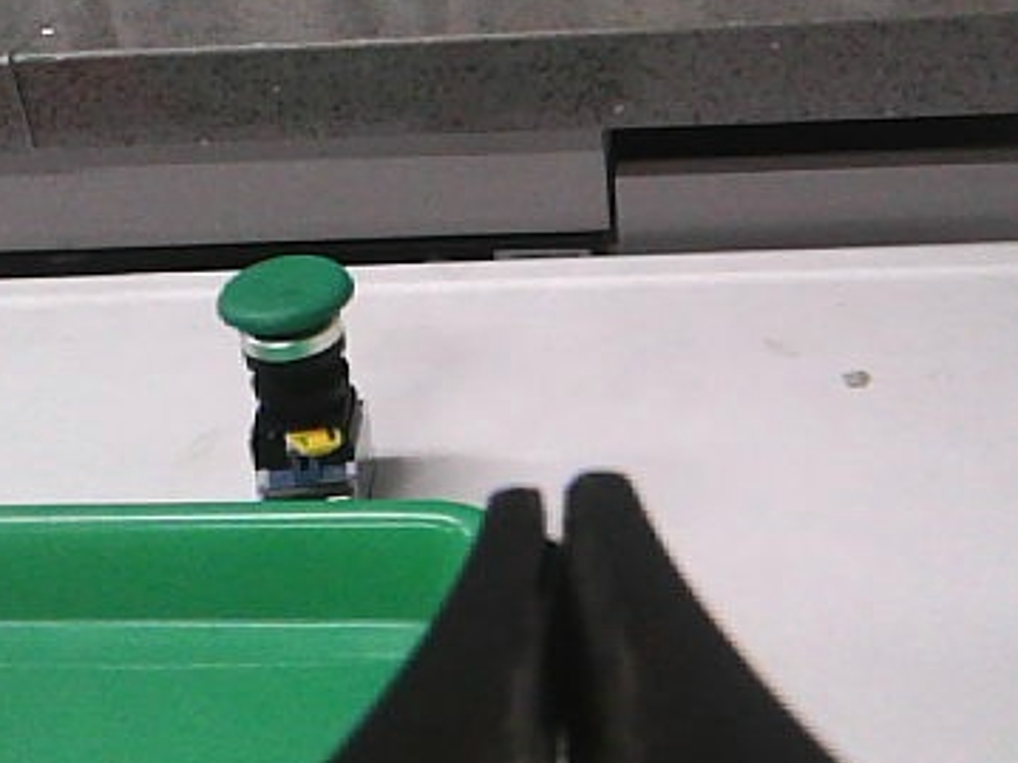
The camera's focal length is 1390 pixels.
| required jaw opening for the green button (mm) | 37 |
